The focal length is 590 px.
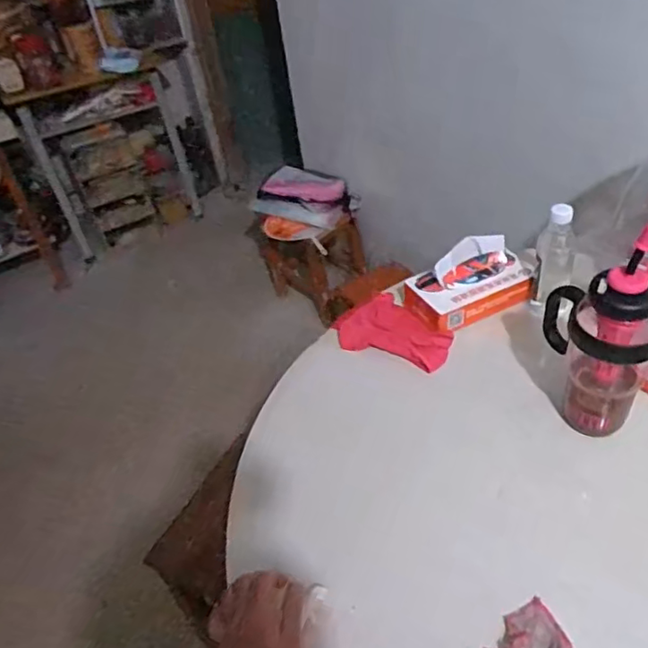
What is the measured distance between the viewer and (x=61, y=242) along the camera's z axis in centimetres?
258.5

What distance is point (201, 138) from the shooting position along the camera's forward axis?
2783 mm

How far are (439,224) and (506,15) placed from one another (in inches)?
23.72

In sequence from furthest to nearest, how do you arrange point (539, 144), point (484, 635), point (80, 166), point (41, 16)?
point (80, 166) > point (41, 16) > point (539, 144) > point (484, 635)

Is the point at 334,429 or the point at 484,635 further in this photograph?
the point at 334,429

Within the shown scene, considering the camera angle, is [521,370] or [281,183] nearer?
[521,370]

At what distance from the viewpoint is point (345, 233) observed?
1924mm

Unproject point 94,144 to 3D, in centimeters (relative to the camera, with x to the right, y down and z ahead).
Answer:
(-85.9, -68.5, 241.2)

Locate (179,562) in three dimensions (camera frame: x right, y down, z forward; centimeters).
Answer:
(-27.2, 46.3, 118.6)

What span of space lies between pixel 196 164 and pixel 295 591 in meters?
2.449

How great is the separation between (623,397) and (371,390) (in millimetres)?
342

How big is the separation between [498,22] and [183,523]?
4.679ft

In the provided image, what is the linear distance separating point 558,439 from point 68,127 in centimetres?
215.0

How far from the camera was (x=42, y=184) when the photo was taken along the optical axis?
2.396m

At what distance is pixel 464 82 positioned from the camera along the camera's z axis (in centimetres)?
163.3

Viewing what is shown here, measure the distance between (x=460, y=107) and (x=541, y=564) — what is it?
1.368 m

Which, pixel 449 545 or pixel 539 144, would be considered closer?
pixel 449 545

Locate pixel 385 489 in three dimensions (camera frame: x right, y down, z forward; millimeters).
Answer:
(81, 209, 745)

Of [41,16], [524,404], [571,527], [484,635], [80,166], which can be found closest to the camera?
[484,635]

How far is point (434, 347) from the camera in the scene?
0.896 metres

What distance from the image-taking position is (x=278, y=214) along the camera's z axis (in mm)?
1971

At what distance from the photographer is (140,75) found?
7.846ft

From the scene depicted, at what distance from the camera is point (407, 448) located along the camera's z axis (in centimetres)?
78.5
